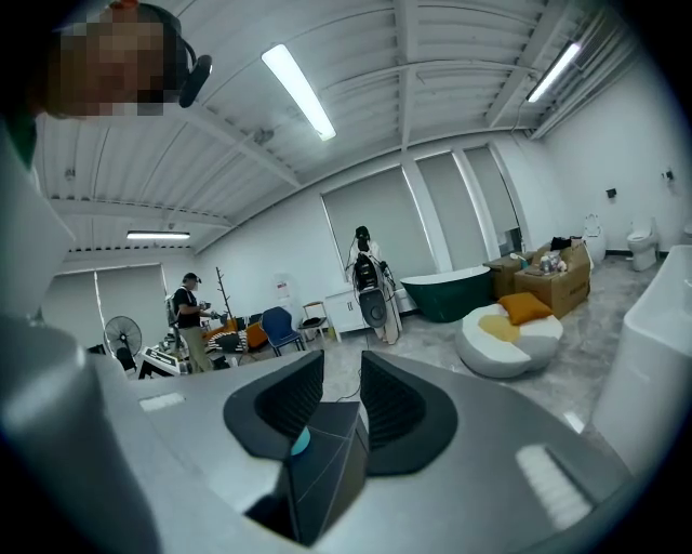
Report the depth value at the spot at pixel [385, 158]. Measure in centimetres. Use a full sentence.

From the viewpoint of this photo, the spot at pixel [385, 158] is 290.4 centimetres away.

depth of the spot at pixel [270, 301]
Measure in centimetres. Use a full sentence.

Measured from the camera, the spot at pixel [270, 301] is 359.6 centimetres away.

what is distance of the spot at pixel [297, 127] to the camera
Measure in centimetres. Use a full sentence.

The spot at pixel [297, 127] sits 188.2 centimetres from the camera.

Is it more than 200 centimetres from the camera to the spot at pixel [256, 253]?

Yep.

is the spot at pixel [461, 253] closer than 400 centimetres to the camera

Yep.

